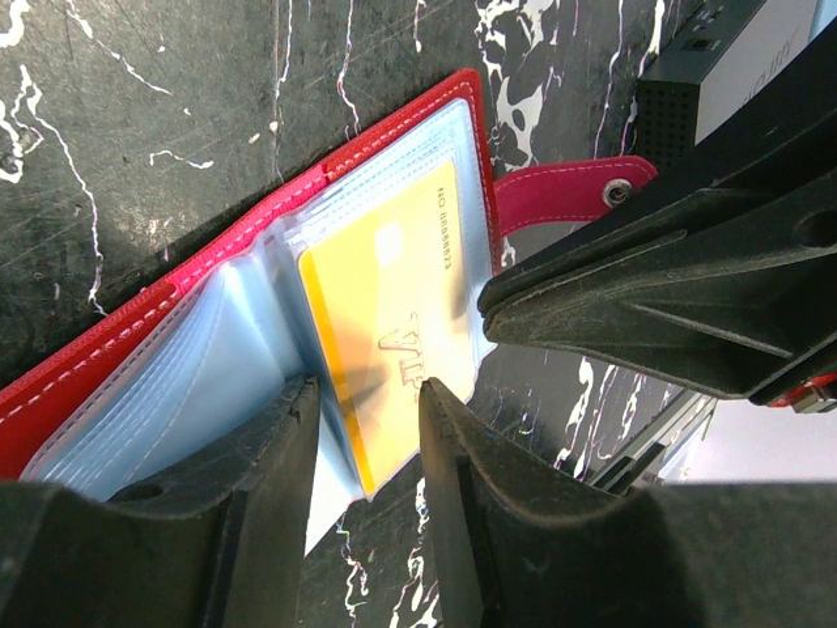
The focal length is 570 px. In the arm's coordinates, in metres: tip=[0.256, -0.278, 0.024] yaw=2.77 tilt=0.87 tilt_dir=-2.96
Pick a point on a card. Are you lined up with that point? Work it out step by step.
Card: pixel (382, 275)
Going straight down, the gripper lands at: (361, 384)
Error right in the picture ≈ 0.007 m
Error up in the picture ≈ 0.029 m
Picture right, in the arm's axes = (cos(yaw), sin(yaw)) = (cos(2.77), sin(2.77)) = (-0.932, 0.363)
Picture up, in the arm's axes = (-sin(yaw), cos(yaw)) = (-0.363, -0.932)
Move = error right × picture right + error up × picture up = 0.007 × (-0.932, 0.363) + 0.029 × (-0.363, -0.932) = (-0.017, -0.024) m
Target = tip + move = (0.256, -0.278) + (-0.017, -0.024) = (0.239, -0.302) m
Distance to move = √((-0.017)² + (-0.024)²) = 0.029 m
Lined up (within 0.02 m)? 0.029 ≥ 0.02, so no
